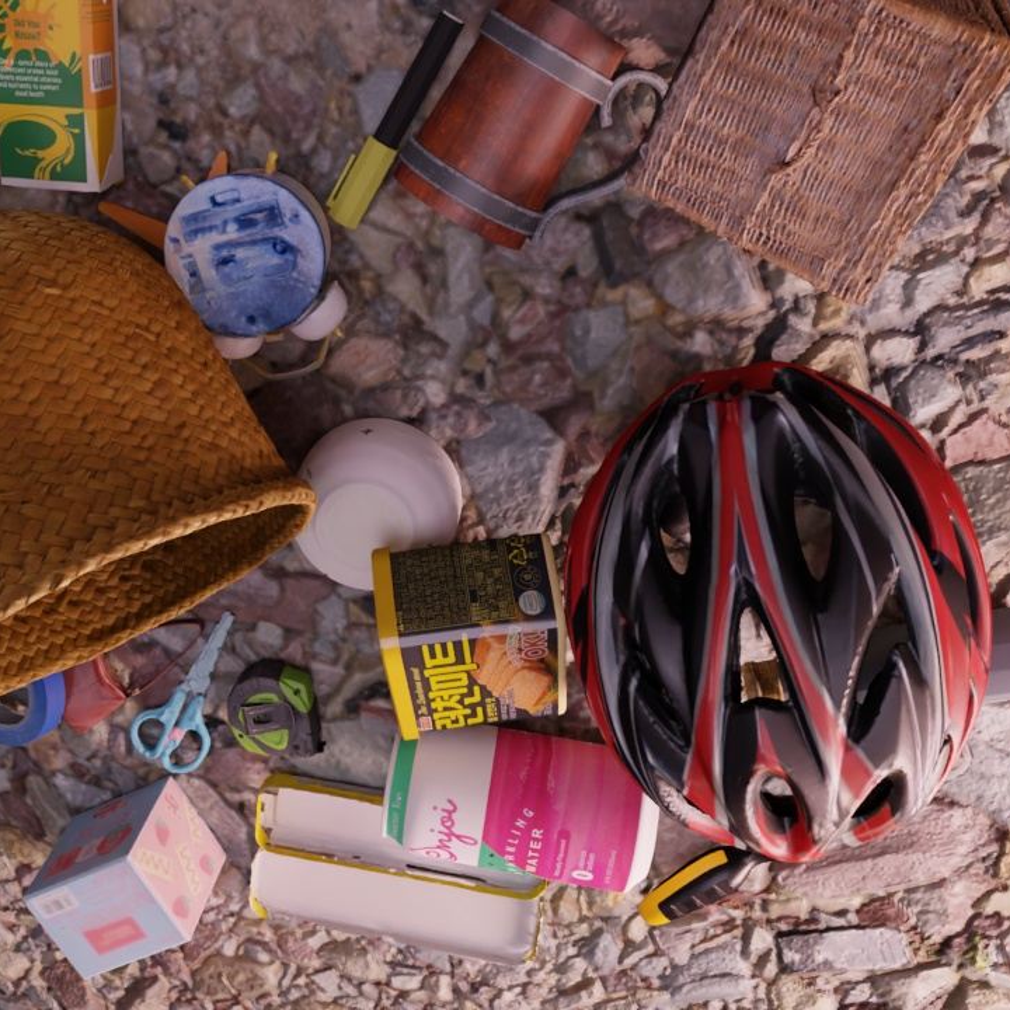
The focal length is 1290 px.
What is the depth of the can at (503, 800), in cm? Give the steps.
Edge pixels: (386, 783), (657, 830)
Real size across the view: about 17.4 cm
Apparent size = sqrt((657 - 386)^2 + (830 - 783)^2) = 275 px
Distance from the camera = focal length * real size / apparent size = 1290 * 17.4 / 275 = 81.6 cm
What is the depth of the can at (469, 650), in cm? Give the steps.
Edge pixels: (464, 543), (487, 724)
Real size across the view: about 10.7 cm
Apparent size = sqrt((487 - 464)^2 + (724 - 543)^2) = 182 px
Distance from the camera = focal length * real size / apparent size = 1290 * 10.7 / 182 = 75.8 cm
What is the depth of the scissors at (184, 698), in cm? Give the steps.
Edge pixels: (234, 617), (130, 738)
Real size across the view: about 10.9 cm
Apparent size = sqrt((234 - 130)^2 + (738 - 617)^2) = 160 px
Distance from the camera = focal length * real size / apparent size = 1290 * 10.9 / 160 = 87.9 cm
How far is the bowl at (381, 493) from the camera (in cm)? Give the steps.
Edge pixels: (372, 417), (371, 588)
Real size across the view: about 10.3 cm
Apparent size = sqrt((372 - 371)^2 + (588 - 417)^2) = 171 px
Distance from the camera = focal length * real size / apparent size = 1290 * 10.3 / 171 = 77.7 cm
